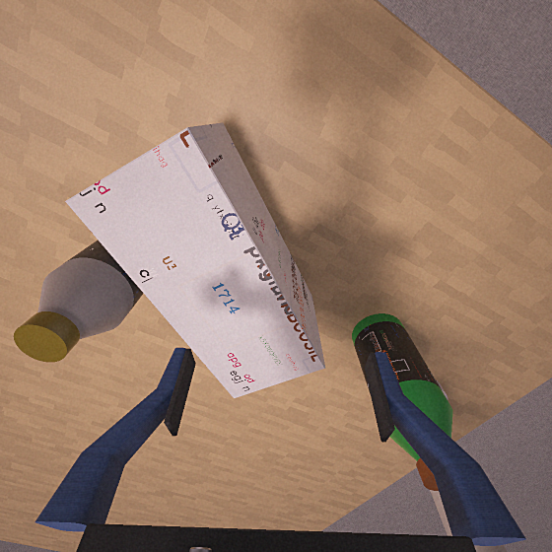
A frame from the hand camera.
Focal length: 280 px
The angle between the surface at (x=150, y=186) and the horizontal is 0°.
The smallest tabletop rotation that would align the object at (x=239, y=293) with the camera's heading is 27°.
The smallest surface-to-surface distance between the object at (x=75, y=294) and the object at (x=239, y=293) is 2.0 cm.
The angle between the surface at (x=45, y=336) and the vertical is 90°.
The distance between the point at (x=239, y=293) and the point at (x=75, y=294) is 10.7 cm.
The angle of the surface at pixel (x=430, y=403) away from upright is 30°.
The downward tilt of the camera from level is 61°.
